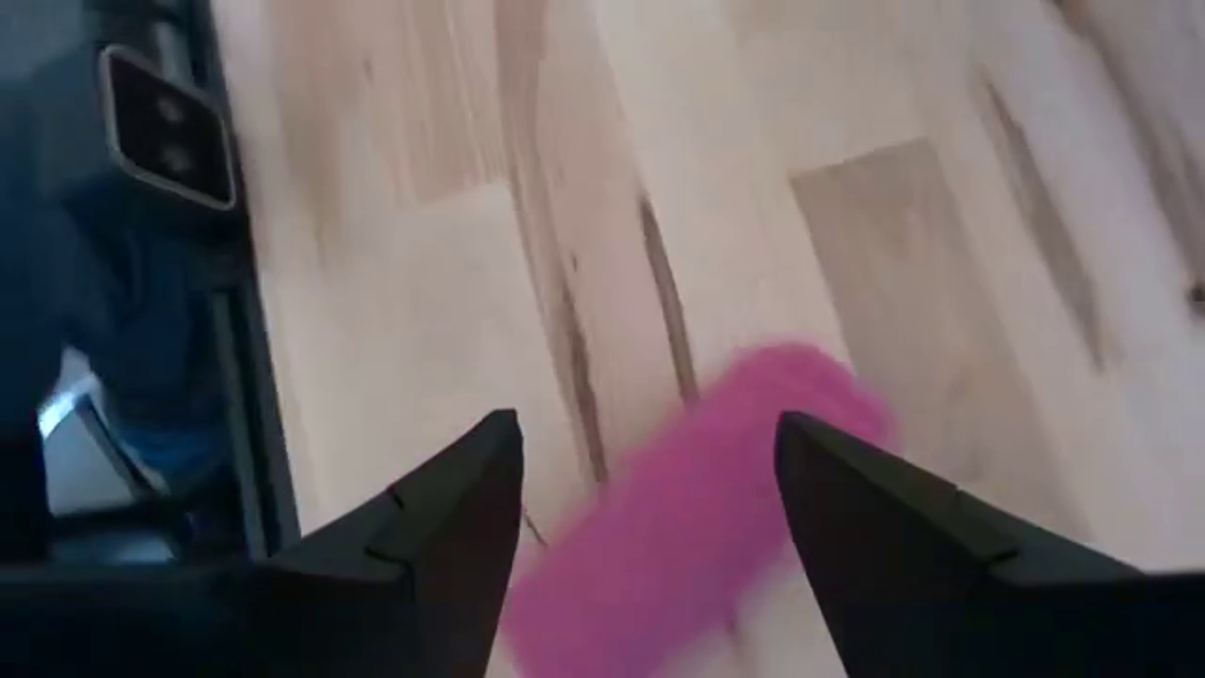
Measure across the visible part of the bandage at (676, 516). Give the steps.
Real size ≈ 5.0 cm
Edge pixels: (623, 465), (750, 586)
Apparent size = √((750 - 623)² + (586 - 465)²) = 175 px
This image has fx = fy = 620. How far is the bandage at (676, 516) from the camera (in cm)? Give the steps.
Distance = focal length · real size / apparent size = 620 · 5.0 / 175 = 17.7 cm
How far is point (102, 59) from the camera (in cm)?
17.9
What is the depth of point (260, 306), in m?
0.218
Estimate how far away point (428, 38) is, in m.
0.221
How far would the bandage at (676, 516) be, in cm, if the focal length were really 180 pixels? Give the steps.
Distance = focal length · real size / apparent size = 180 · 5.0 / 175 = 5.1 cm
